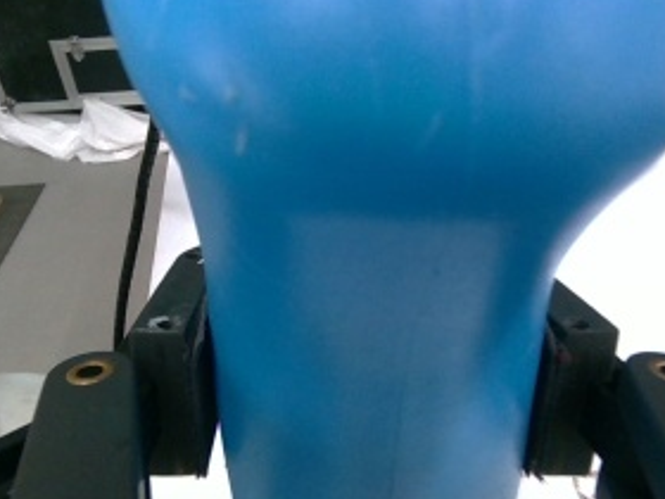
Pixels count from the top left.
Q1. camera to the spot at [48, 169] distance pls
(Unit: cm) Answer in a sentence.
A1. Measured from the camera, the spot at [48, 169] is 172.8 cm away.

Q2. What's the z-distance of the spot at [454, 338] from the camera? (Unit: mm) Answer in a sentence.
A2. The depth of the spot at [454, 338] is 61 mm.

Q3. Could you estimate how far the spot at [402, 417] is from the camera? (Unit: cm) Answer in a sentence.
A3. In this image, the depth of the spot at [402, 417] is roughly 6.7 cm.

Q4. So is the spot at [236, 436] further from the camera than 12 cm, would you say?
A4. no

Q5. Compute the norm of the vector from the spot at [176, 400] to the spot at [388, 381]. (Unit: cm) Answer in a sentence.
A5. The spot at [176, 400] and the spot at [388, 381] are 3.1 cm apart.

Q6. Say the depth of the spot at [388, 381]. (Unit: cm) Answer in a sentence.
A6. The camera is separated from the spot at [388, 381] by 6.4 cm.

